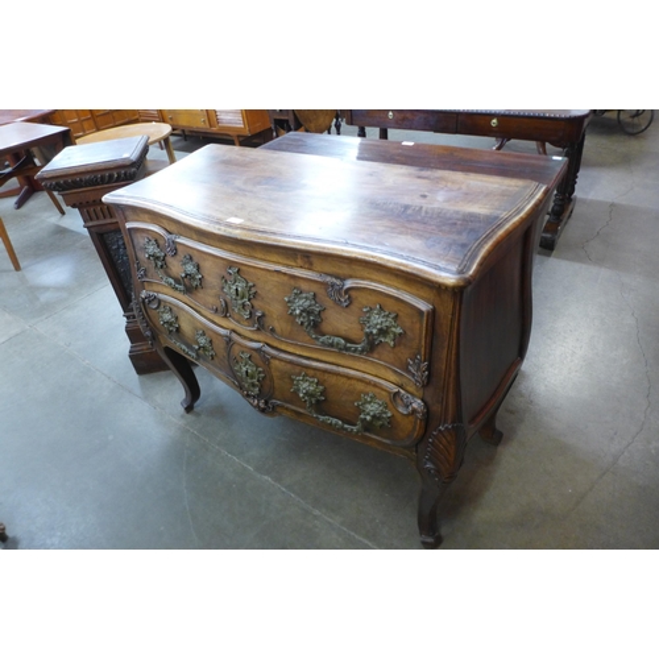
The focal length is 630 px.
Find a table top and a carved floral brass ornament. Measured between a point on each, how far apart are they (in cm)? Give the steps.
Table top: at (344, 206), depth ~ 166.7 cm
Carved floral brass ornament: at (369, 320), depth ~ 154.9 cm
Gap in the image plane ~ 31.0 cm
Depth gap = 166.7 - 154.9 = 11.8 cm
Straight-line distance = sqrt(gap in the image plane**2 + depth gap**2) = sqrt(31.0**2 + 11.8**2) = 33.2 cm
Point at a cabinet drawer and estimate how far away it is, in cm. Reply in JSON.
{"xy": [290, 303], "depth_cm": 166.1}
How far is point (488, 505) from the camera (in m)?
2.13
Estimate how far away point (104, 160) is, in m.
2.34
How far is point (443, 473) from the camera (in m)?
1.71
